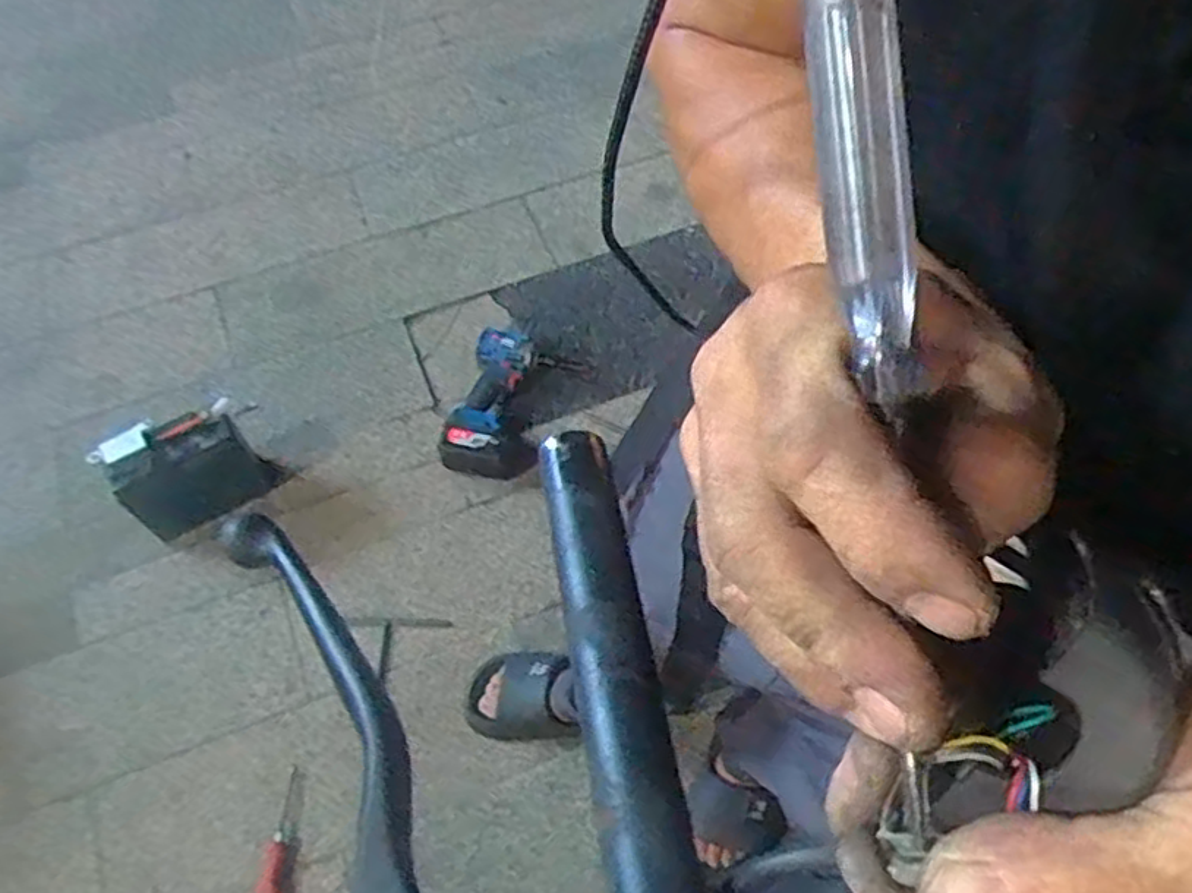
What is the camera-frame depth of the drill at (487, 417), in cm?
131.7
